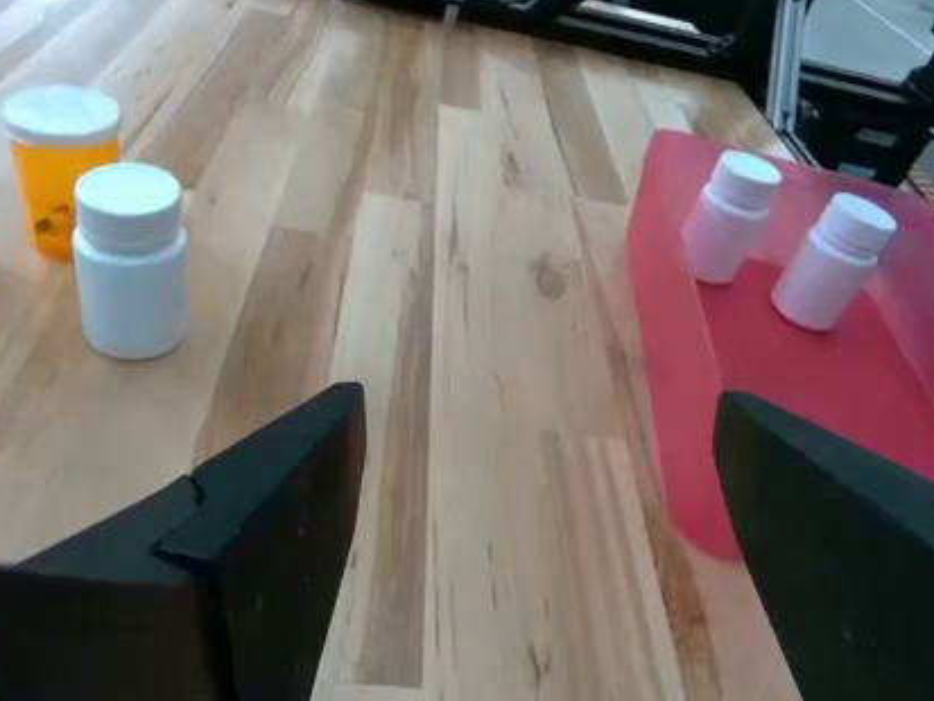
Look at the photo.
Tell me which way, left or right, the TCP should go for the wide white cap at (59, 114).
Left
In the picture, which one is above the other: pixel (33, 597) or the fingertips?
The fingertips
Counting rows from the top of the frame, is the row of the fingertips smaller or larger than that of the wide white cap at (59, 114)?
Larger
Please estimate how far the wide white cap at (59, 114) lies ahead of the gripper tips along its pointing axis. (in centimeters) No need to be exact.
21 cm
